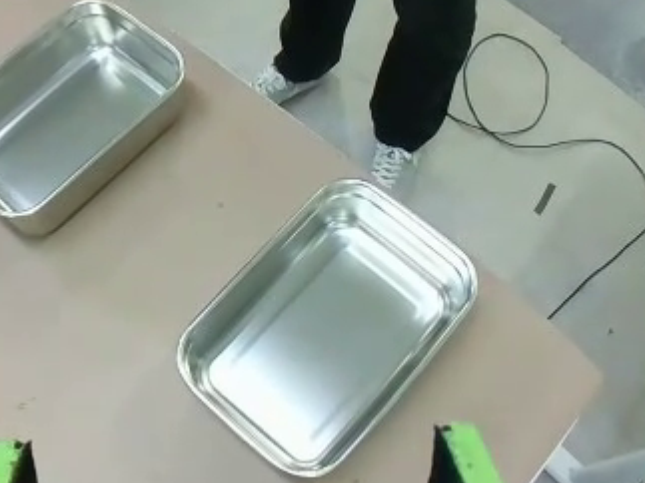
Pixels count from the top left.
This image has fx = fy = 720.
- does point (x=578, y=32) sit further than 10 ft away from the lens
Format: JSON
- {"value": false}
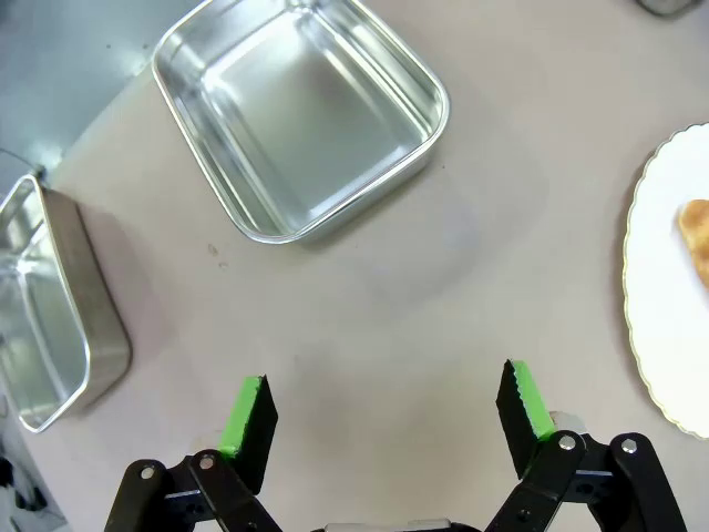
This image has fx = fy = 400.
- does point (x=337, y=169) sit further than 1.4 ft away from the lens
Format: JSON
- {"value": false}
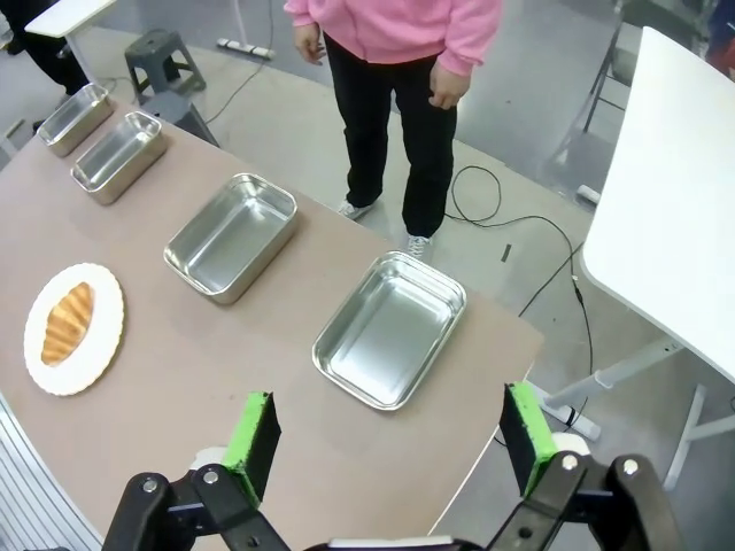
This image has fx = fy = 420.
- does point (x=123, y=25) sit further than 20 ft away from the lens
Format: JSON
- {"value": false}
